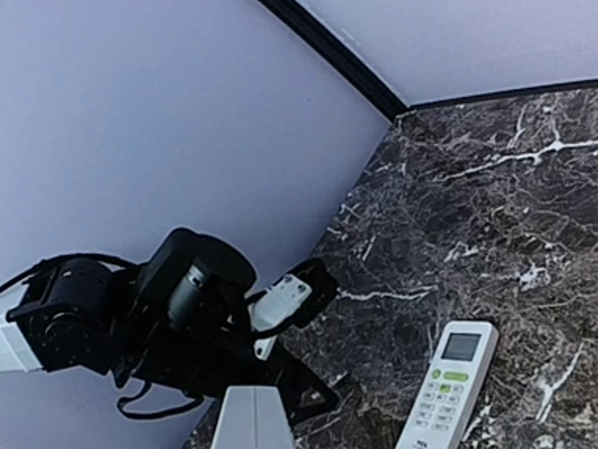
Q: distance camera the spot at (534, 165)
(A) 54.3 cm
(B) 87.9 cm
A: (A) 54.3 cm
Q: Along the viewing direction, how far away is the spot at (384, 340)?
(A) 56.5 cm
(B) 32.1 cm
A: (A) 56.5 cm
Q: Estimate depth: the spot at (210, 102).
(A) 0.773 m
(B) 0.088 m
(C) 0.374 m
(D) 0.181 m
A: (A) 0.773 m
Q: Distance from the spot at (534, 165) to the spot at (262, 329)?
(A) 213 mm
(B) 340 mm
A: (B) 340 mm
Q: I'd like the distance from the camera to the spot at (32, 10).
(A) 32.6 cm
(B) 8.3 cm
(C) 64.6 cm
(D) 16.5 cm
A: (C) 64.6 cm
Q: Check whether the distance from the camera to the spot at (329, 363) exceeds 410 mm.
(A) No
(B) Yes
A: (B) Yes
